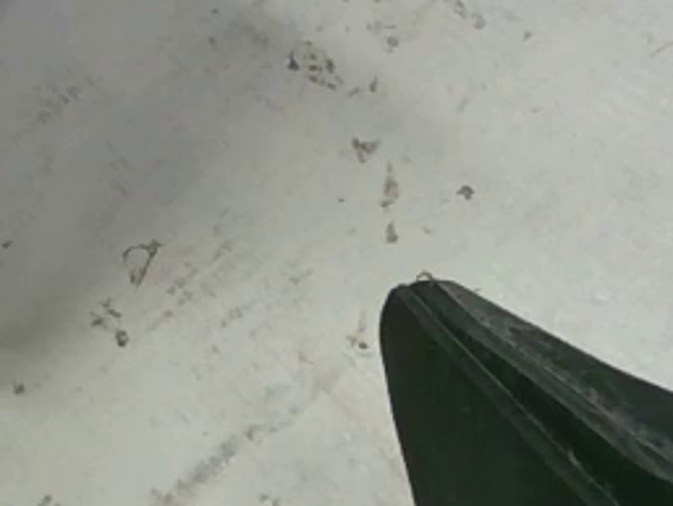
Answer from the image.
Do you think point x=312, y=30 or point x=493, y=426 is closer to the camera?
Point x=493, y=426
Quick check: how far is point x=312, y=30 from point x=48, y=135 in meters?
About 0.093m
Depth-wise, point x=192, y=399 or point x=195, y=58: which comes first?
Point x=192, y=399
